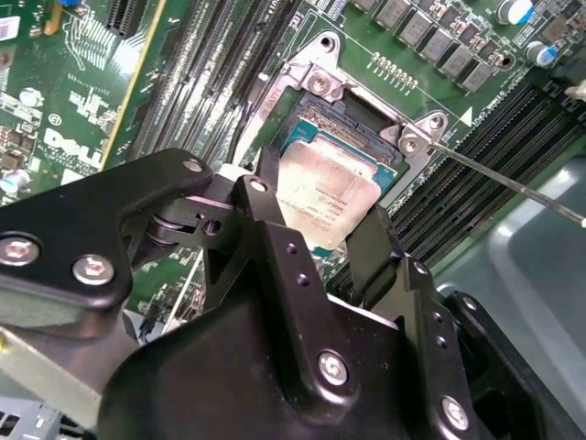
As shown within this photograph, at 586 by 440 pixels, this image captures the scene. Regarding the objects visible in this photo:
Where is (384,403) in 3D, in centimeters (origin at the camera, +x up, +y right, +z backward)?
(-3.7, 1.8, -7.1)

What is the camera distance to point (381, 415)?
0.069 metres

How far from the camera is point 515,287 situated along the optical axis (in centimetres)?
15.9

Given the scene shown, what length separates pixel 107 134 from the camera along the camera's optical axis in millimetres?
158

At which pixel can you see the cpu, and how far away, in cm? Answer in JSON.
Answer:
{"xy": [323, 187], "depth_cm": 14.8}

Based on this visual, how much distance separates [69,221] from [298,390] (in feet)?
0.175

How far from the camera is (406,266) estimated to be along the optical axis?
0.121 meters

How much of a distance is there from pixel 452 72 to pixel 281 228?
0.094 meters

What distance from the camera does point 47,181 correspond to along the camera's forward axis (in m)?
0.173

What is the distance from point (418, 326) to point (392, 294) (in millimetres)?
26

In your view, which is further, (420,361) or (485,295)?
(485,295)

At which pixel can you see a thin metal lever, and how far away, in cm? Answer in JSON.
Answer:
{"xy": [514, 183], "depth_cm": 11.0}

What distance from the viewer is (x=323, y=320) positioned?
73 mm

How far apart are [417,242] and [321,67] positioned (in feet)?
0.326

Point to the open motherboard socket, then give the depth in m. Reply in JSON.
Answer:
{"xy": [366, 129], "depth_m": 0.151}

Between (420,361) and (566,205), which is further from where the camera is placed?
(566,205)

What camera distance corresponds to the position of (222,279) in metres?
0.103

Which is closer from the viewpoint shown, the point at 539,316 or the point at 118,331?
the point at 118,331

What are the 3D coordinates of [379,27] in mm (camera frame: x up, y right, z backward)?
(69, 32, -132)

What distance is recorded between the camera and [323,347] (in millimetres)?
67
